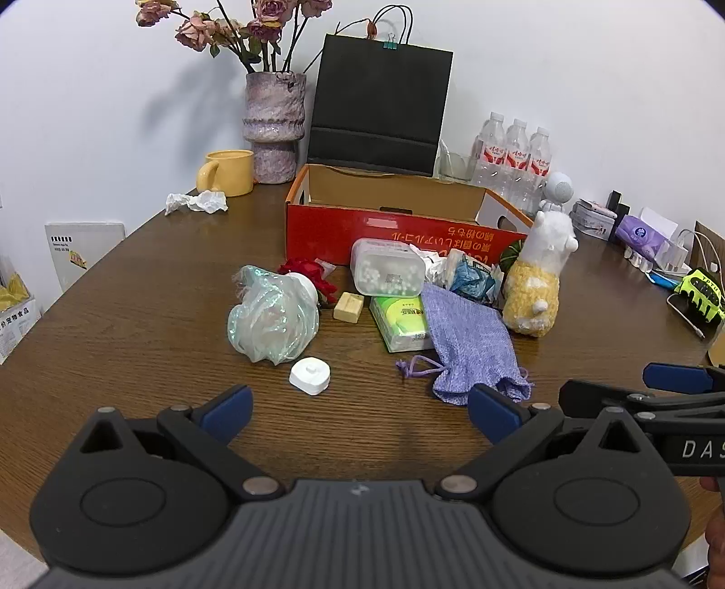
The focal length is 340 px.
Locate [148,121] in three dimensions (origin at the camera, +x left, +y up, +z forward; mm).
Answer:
(562, 483, 671)

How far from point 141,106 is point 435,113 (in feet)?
2.450

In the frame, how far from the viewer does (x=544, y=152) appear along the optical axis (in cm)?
67.2

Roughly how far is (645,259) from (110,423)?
0.918m

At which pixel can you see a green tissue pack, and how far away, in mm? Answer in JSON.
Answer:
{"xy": [401, 322], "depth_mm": 284}

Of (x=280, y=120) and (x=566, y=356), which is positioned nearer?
(x=566, y=356)

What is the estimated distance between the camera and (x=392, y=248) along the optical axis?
323mm

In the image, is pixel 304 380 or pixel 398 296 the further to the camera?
pixel 398 296

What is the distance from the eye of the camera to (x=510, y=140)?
26.51 inches

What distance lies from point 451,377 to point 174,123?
2.862 feet

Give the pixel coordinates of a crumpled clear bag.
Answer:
(272, 313)

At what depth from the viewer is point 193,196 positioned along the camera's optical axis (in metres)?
0.561

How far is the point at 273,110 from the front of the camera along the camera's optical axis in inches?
22.60

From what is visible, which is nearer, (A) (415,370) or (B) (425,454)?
(B) (425,454)

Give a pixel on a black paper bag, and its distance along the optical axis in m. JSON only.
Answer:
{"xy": [381, 109], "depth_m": 0.588}

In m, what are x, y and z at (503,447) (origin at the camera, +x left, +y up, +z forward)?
(-0.035, -0.035, 0.073)

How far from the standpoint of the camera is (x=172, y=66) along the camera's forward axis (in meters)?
0.597

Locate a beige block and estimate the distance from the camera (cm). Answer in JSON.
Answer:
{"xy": [349, 307], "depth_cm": 31.0}

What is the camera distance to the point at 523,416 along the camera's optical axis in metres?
0.097

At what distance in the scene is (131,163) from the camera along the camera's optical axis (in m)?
0.730

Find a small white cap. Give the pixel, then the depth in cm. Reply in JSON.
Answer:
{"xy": [311, 376], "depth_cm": 23.8}

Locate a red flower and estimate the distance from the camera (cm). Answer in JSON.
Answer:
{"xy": [311, 270], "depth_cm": 30.7}

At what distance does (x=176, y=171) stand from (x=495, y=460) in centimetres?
94.6
